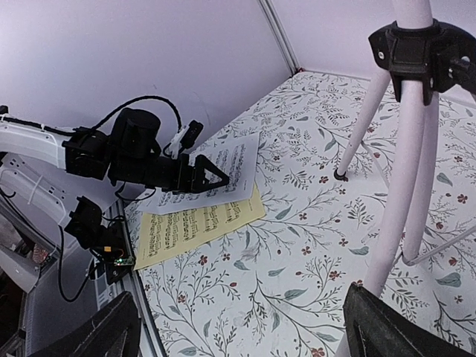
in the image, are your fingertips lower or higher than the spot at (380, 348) Higher
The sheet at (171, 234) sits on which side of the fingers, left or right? left
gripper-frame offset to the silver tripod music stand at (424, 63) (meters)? 0.075 right, 0.096 up, 0.027 forward
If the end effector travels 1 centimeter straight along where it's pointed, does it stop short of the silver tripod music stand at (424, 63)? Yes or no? Yes
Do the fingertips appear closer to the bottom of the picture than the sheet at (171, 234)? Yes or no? Yes
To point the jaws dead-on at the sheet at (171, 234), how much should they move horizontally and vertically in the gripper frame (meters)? 0.139 left, 0.234 down
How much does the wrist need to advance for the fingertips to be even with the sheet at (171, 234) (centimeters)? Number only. 34.2
